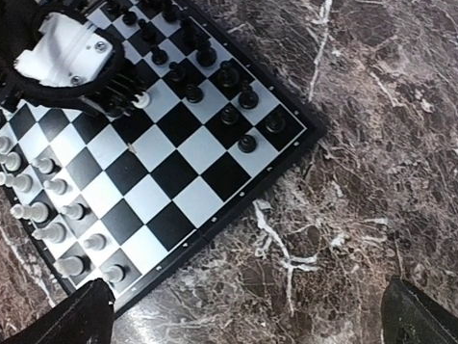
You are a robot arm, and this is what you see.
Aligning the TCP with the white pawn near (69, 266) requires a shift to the left.
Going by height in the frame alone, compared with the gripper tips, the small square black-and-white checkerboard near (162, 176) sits higher.
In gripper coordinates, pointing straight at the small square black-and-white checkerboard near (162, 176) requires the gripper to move down.
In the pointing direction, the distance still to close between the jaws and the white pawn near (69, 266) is 0.110 metres.
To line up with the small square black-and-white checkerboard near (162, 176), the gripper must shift left.
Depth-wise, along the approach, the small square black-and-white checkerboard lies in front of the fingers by 0.175 metres.
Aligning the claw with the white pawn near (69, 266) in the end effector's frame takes 0.155 metres to the left and 0.121 metres down.
